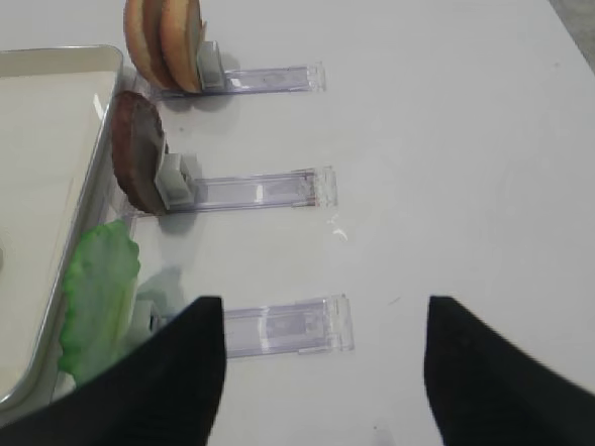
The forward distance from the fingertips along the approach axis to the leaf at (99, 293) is 13.4 cm.
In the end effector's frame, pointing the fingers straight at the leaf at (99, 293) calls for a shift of 12.2 cm to the left and 6.5 cm down.
